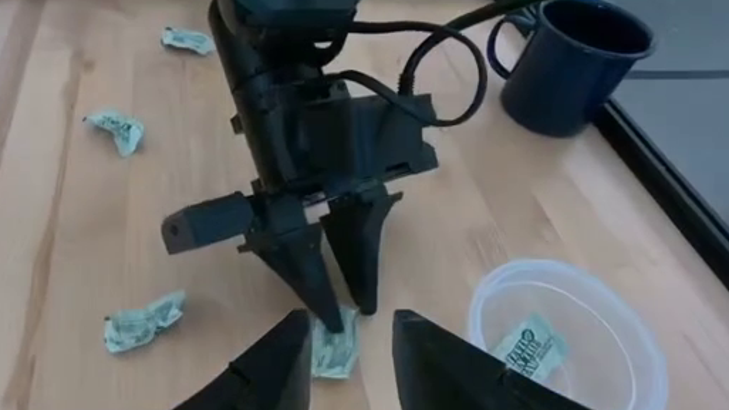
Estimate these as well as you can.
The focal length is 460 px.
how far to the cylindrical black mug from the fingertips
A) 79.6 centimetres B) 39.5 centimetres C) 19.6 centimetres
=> B
